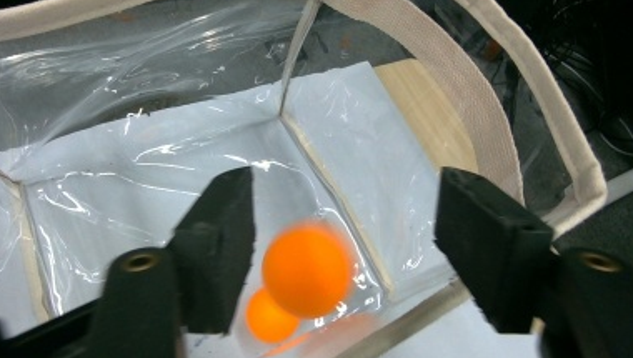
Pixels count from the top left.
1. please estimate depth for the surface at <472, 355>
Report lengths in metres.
~0.305 m.
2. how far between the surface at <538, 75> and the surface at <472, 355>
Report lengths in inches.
~9.6 in.
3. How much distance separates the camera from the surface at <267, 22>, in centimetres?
~21.5 cm.
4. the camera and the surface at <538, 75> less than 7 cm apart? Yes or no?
No.
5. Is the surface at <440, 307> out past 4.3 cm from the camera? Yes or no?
Yes.
